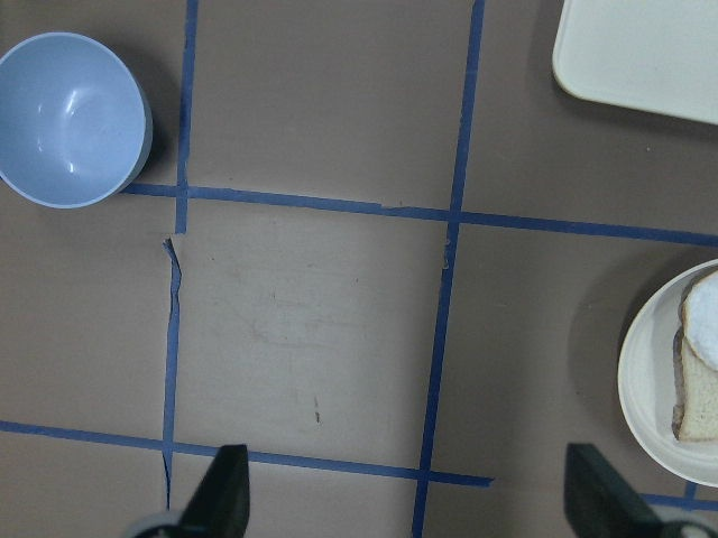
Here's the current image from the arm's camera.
[INFO] pixel [336, 487] camera distance (cm): 48.7
[INFO] depth at pixel [62, 474] (cm): 49.9
[INFO] pixel [152, 456] depth (from camera) (cm): 49.3
